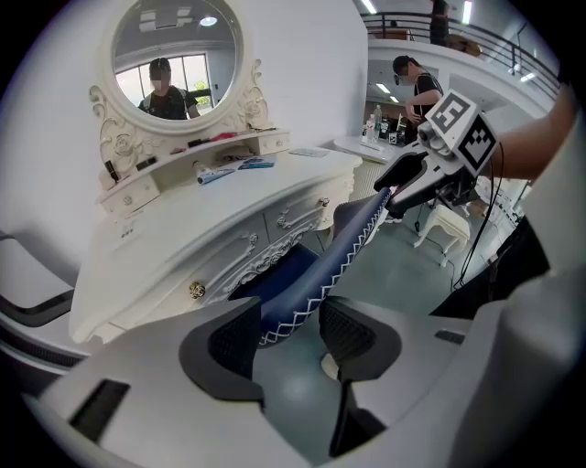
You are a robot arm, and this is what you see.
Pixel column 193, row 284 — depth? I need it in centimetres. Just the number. 21.7
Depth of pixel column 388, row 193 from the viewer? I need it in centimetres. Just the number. 17.9
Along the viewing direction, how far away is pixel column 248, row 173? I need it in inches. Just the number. 14.5
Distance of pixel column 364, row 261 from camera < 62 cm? no
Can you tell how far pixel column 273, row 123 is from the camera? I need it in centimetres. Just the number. 57.0
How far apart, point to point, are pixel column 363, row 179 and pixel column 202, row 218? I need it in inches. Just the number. 33.0
